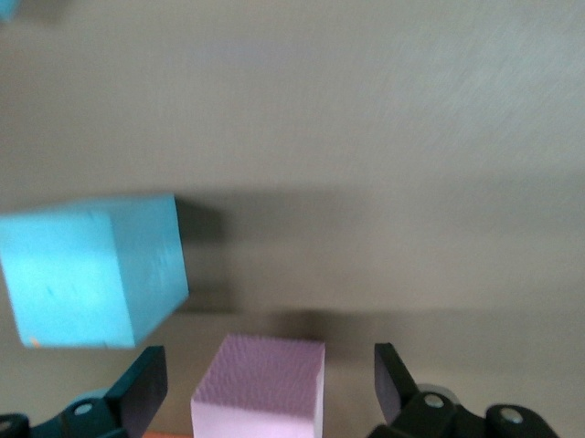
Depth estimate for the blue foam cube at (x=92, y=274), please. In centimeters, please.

15.2 cm

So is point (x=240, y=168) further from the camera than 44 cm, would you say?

no

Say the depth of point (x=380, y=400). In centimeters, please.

14.0 cm

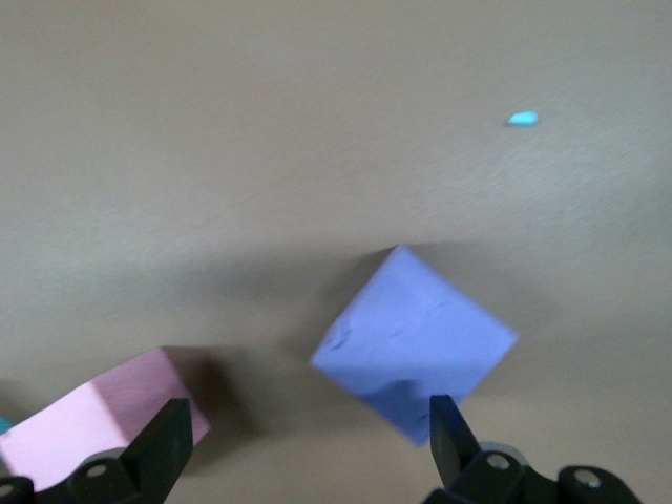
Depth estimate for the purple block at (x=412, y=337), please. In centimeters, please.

16.7 cm

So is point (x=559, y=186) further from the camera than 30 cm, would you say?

no

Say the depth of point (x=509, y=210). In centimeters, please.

21.3 cm

